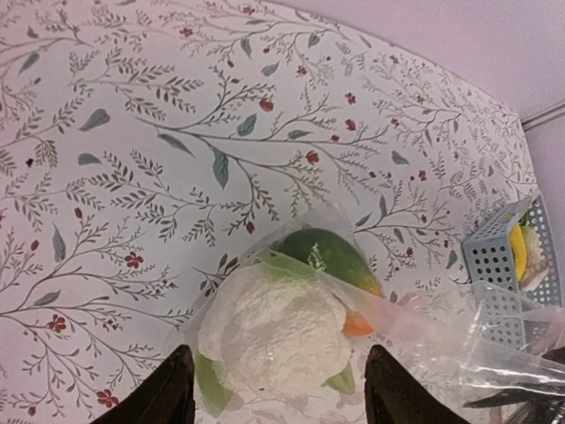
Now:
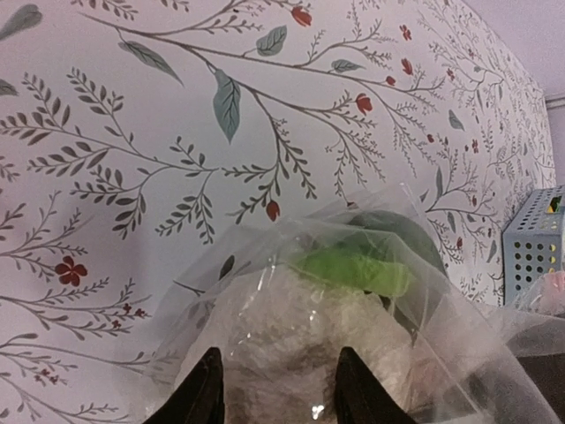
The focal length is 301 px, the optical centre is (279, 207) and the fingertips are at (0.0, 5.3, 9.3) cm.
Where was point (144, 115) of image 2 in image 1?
[174, 175]
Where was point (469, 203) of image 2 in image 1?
[417, 221]
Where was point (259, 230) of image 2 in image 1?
[241, 239]
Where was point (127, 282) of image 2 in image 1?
[165, 266]
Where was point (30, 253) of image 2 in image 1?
[110, 250]
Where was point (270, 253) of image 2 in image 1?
[248, 253]
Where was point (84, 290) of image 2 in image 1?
[140, 270]
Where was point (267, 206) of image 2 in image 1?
[247, 225]
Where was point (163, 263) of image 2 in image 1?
[186, 256]
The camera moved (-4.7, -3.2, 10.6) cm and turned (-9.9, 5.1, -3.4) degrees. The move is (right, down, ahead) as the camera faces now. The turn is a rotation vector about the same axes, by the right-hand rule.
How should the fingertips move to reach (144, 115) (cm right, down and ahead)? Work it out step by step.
Same point in image 1: (174, 175)
Lens distortion: too large to triangulate
Depth by eye ≈ 13.1 cm
Right of the camera ≈ -6.5 cm
Down from the camera ≈ -4.5 cm
From the fingertips = (right, down, depth) - fingertips = (-6.5, -4.5, 13.1) - (0.0, 5.3, 9.3) = (-6.5, -9.8, 3.8) cm
Between the fingers? no
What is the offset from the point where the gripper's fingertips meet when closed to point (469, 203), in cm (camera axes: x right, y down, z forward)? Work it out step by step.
Same point in image 1: (417, 221)
Lens distortion: too large to triangulate
Depth by eye ≈ 26.2 cm
Right of the camera ≈ 19.0 cm
Down from the camera ≈ -0.4 cm
From the fingertips = (right, down, depth) - fingertips = (19.0, -0.4, 26.2) - (0.0, 5.3, 9.3) = (19.0, -5.7, 16.9) cm
Between the fingers? no
